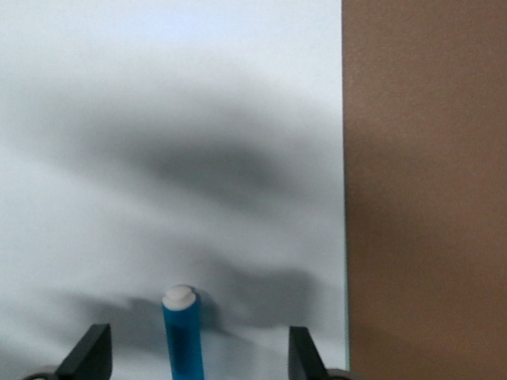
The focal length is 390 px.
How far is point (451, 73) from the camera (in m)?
0.159
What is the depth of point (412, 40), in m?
0.156
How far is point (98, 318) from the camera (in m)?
0.186
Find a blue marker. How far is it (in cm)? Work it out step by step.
Pixel: (183, 360)
Endpoints: (170, 364), (202, 362)
Apparent size = sqrt((202 - 170)^2 + (364 - 362)^2) = 32 px
Physical size ≈ 1.5 cm
Depth = focal length * physical size / apparent size = 390 * 1.5 / 32 = 18.3 cm
